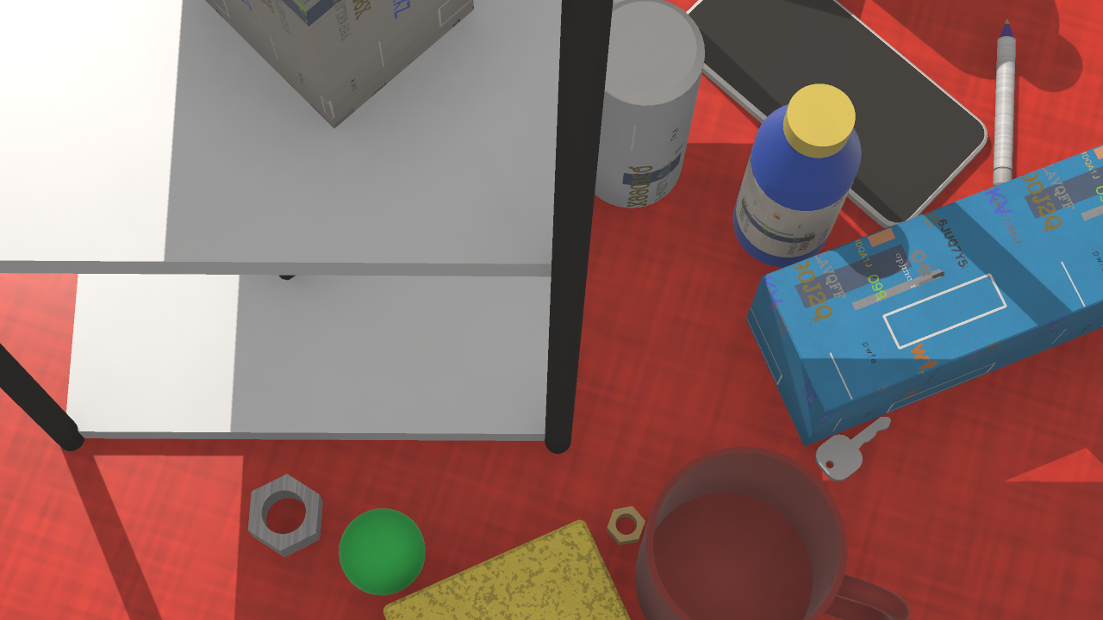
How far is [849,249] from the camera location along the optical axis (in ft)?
2.820

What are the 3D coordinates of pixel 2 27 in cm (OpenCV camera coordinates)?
(-20.1, -10.3, 67.5)

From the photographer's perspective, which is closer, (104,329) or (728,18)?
(104,329)

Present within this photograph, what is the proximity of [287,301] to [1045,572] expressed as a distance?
389 mm

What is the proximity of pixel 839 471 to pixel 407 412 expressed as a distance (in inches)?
8.30

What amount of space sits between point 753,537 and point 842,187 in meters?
0.174

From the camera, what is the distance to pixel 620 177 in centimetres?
89.7

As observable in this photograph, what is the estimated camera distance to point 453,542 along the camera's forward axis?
88.3 cm

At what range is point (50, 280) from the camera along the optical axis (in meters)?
0.921

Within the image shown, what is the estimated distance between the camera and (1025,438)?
90.3 centimetres

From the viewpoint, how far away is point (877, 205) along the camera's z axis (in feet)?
3.052

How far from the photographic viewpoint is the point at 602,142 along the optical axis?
86.8 cm

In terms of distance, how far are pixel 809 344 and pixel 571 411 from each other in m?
0.114

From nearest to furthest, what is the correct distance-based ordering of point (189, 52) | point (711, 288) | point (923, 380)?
1. point (189, 52)
2. point (923, 380)
3. point (711, 288)

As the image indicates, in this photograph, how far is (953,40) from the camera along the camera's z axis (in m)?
0.968

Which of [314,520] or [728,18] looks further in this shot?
[728,18]

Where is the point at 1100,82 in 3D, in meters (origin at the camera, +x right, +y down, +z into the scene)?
(0.286, -0.119, 0.962)
